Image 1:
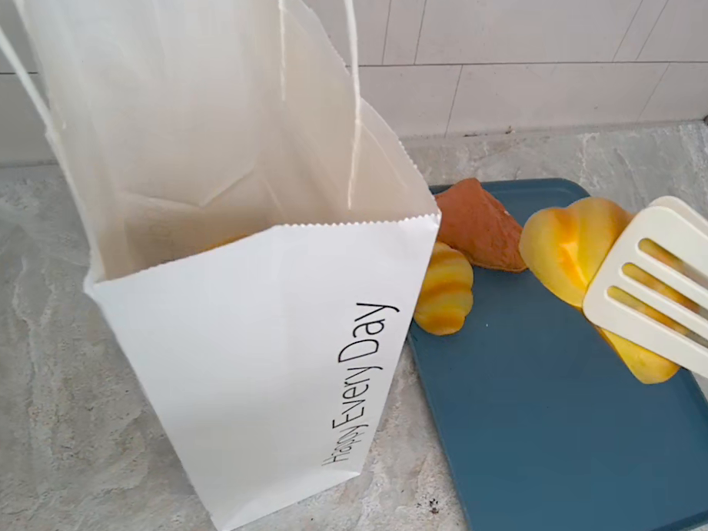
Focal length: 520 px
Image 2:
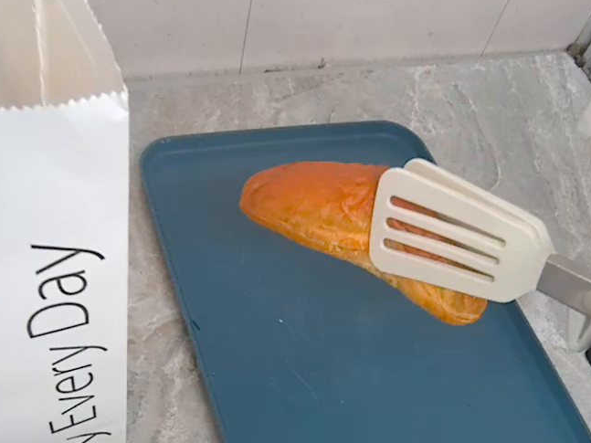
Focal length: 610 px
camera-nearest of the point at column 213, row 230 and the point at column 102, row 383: the point at column 102, row 383
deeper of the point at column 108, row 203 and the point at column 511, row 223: the point at column 511, row 223
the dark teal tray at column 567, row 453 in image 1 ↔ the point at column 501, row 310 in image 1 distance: 14.4 centimeters
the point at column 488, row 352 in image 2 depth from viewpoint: 48.4 centimeters
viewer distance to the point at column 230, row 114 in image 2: 59.5 centimeters
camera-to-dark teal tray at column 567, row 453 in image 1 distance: 41.4 centimeters
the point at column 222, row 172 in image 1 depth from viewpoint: 38.6 centimeters
